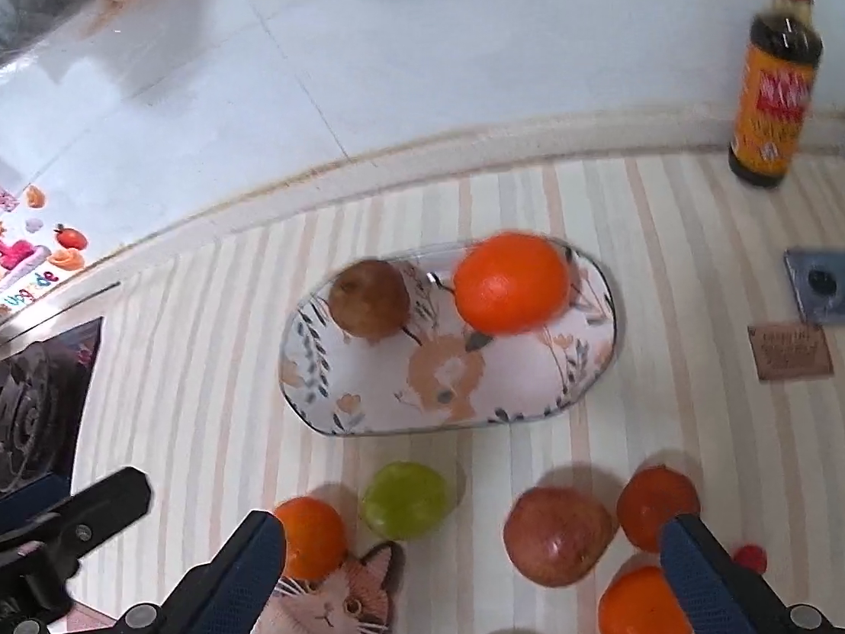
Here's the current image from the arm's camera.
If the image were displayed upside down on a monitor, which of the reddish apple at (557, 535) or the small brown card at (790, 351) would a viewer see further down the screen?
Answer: The small brown card.
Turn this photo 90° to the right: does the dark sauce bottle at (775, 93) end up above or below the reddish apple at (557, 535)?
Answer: Below.
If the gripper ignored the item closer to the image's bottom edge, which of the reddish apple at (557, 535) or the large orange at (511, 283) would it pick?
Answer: The large orange.
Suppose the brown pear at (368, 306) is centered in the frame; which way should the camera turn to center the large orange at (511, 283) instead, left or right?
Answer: Right.
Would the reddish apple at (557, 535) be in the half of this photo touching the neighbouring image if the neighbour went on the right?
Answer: Yes.
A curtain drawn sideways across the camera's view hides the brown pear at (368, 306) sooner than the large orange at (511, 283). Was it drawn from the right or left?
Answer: Left.
